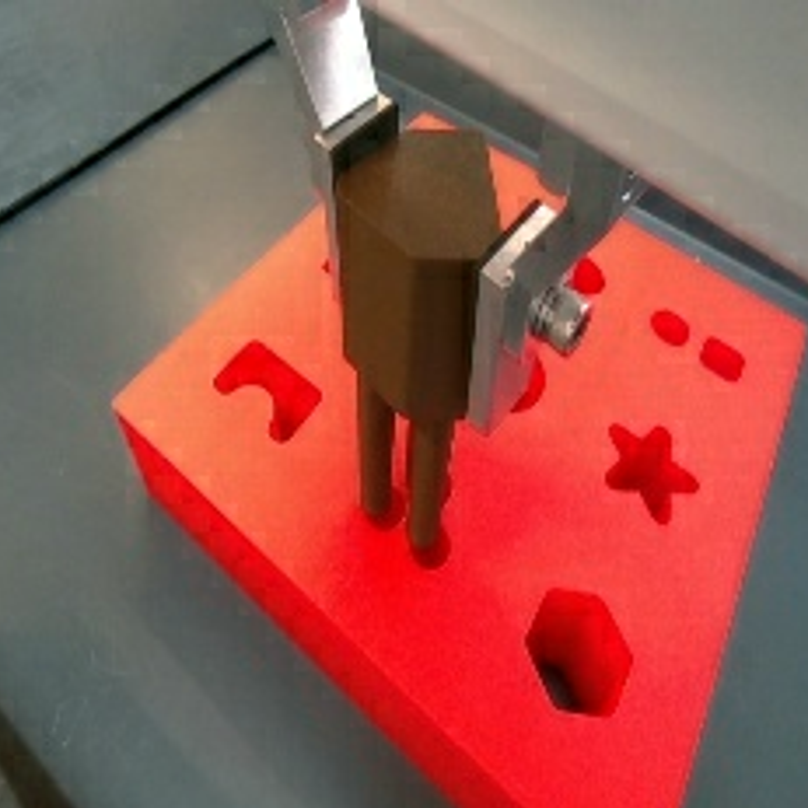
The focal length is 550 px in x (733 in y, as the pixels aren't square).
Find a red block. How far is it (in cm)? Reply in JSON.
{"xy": [624, 585], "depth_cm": 19.3}
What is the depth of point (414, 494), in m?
0.174
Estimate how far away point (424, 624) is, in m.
0.183
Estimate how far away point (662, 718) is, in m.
0.172
